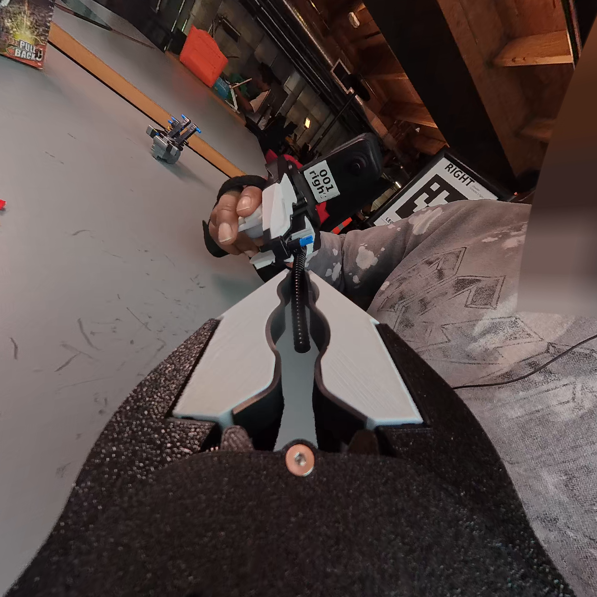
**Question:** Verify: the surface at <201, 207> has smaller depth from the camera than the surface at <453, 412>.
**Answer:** nope

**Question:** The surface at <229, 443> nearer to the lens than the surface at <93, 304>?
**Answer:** yep

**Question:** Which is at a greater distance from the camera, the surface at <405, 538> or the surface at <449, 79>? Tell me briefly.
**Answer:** Probably the surface at <449, 79>.

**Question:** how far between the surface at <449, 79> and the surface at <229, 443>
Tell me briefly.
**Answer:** Approximately 4880 millimetres.

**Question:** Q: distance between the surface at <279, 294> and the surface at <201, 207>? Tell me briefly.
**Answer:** 380 millimetres or so.

